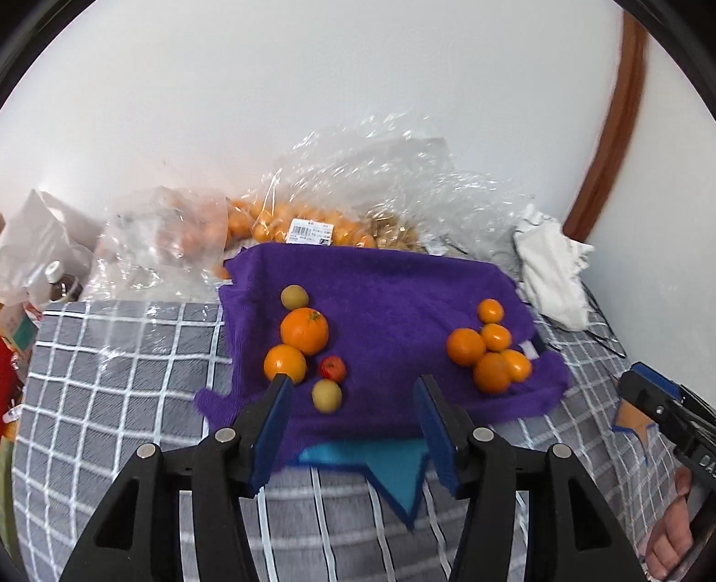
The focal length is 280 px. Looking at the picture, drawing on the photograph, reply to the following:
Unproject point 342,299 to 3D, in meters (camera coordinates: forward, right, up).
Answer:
(0.310, -0.017, -0.010)

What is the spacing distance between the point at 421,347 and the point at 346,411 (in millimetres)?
108

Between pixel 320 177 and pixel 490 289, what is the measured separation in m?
0.29

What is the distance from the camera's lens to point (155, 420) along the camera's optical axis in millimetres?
163

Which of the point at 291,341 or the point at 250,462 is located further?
the point at 291,341

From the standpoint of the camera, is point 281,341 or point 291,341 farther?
point 281,341

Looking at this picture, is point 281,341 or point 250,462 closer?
point 250,462

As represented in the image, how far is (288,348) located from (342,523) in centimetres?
14.1

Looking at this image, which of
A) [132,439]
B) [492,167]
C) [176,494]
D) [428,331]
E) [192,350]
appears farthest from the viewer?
[492,167]

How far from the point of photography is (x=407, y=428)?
18.4 centimetres

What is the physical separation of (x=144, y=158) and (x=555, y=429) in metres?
0.67

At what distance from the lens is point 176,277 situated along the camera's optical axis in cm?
25.6

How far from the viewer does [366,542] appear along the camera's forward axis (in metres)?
0.13

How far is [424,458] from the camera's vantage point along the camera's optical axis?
19.1 cm

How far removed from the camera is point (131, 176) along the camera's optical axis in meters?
0.32

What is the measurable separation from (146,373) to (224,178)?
306 millimetres

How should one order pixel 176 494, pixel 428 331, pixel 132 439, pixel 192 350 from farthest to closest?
pixel 428 331
pixel 192 350
pixel 132 439
pixel 176 494

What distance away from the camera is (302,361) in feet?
0.71

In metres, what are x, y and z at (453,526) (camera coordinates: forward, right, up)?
(0.146, 0.074, -0.175)

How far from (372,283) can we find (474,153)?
312mm

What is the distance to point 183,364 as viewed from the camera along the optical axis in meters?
0.21

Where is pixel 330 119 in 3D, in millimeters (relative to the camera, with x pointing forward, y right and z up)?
(351, -39, 249)

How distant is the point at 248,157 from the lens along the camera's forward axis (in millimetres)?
361
